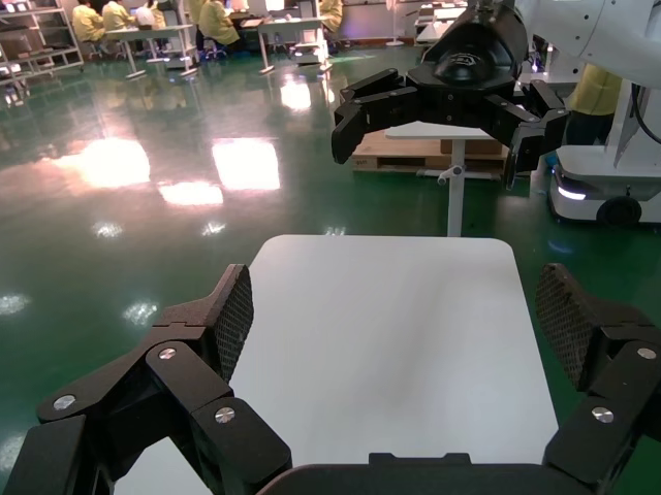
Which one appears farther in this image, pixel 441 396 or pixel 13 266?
pixel 13 266

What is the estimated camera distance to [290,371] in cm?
69.2

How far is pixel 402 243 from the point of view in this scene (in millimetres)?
977

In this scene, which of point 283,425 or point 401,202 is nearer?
point 283,425

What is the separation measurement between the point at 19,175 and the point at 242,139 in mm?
1524

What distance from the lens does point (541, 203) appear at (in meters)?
2.308

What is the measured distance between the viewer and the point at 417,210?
8.358 ft

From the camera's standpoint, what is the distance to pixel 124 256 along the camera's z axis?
2279 mm

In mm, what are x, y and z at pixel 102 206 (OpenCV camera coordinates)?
(-1341, -241, 2736)

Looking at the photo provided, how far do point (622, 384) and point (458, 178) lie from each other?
6.113ft

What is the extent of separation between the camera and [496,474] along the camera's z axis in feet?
0.228

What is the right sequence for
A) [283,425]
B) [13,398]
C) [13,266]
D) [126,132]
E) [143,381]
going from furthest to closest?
[126,132] → [13,266] → [13,398] → [283,425] → [143,381]

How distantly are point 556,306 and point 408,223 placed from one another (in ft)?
7.633

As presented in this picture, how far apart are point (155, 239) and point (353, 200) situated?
111.3 cm

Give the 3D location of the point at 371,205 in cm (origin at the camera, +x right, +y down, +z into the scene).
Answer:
(24.1, -24.3, 261.0)

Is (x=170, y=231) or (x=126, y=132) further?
(x=126, y=132)

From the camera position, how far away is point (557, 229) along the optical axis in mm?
2094

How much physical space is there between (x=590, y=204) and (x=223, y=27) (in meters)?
5.082

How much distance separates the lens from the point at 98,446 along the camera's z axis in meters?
0.096

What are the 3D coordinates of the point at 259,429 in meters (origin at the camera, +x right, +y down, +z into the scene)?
(-0.013, 0.034, 0.083)

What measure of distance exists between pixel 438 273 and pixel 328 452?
435 millimetres

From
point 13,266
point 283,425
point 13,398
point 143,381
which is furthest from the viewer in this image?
point 13,266

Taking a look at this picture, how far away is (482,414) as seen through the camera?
61.3cm
